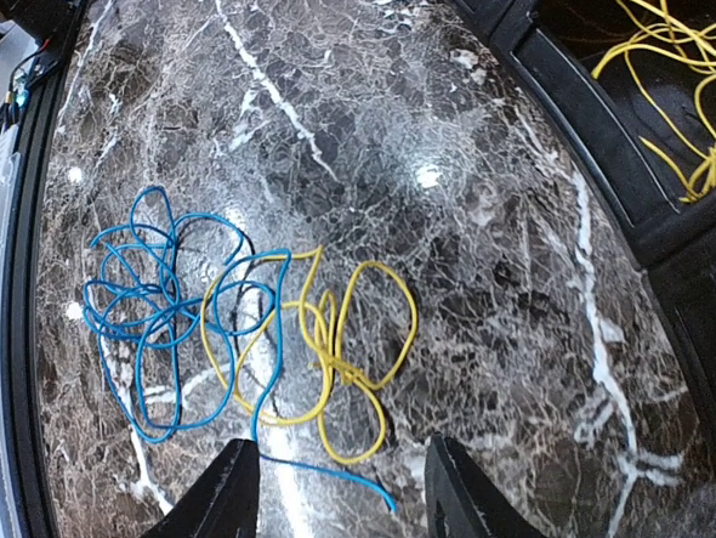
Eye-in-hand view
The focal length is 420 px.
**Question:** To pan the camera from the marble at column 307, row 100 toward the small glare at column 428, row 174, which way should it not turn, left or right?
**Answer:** left

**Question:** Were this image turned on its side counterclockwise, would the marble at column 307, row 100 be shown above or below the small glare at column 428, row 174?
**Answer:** below

